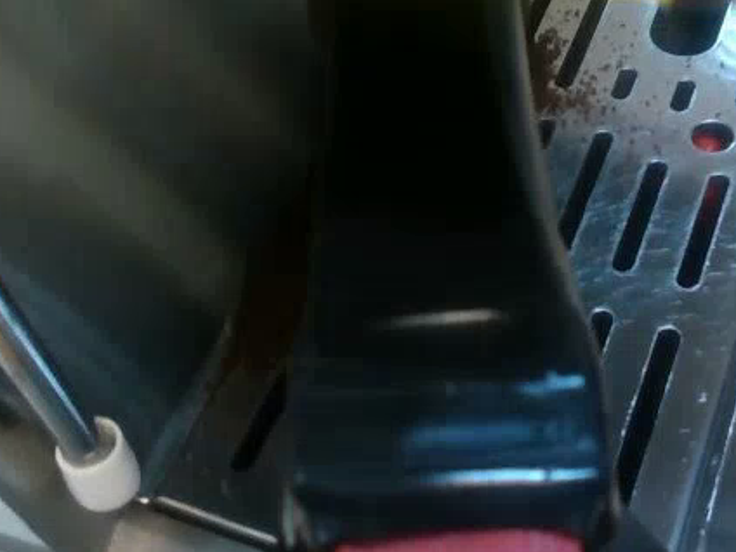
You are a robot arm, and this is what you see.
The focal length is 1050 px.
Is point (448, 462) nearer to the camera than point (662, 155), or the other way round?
Point (448, 462)
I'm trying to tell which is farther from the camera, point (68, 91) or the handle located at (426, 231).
Point (68, 91)
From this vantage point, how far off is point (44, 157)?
Around 17.1 centimeters
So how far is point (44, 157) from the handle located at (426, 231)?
Around 9.6 centimeters
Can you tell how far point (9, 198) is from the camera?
Around 16.5 centimeters
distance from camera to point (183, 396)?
Around 23.9 centimeters
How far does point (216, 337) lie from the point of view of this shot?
Around 24.7 centimeters
